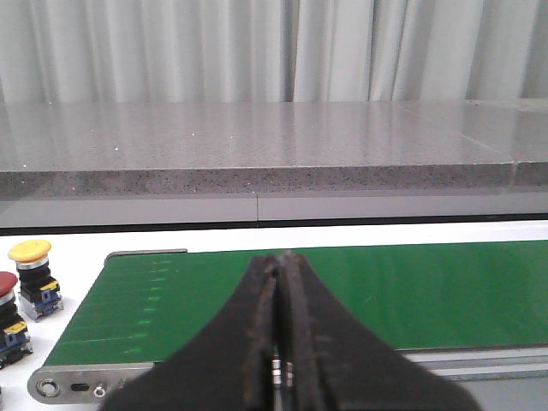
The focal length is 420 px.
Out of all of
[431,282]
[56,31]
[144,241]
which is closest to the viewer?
[431,282]

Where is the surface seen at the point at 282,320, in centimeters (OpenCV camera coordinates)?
(0.2, 3.4, 10.8)

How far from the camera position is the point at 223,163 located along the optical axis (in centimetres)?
61.3

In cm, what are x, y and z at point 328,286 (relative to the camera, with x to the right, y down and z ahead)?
(4.6, 8.7, 36.5)

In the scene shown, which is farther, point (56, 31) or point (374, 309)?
point (56, 31)

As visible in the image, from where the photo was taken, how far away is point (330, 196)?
0.623 metres

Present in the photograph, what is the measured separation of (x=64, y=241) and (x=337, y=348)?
0.603m

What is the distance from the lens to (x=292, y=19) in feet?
3.380

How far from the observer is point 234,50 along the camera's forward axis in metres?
1.050

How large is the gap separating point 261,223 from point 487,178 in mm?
337

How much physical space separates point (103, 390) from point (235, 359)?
0.822 feet

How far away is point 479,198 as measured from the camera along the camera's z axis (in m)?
0.635

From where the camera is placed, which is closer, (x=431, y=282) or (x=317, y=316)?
(x=317, y=316)

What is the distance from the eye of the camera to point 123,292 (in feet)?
1.173

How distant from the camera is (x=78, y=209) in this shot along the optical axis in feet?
2.000

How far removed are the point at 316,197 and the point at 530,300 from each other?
1.069 ft

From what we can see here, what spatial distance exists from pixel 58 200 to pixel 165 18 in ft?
1.942

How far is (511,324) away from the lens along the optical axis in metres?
0.312

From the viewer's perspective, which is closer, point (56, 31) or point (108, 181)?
point (108, 181)

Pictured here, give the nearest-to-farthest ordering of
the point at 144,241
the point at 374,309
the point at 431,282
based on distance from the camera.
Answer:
the point at 374,309 < the point at 431,282 < the point at 144,241

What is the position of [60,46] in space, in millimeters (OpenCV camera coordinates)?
(-523, -341, 1034)

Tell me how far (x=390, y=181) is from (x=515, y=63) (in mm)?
762

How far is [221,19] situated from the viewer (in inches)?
39.91
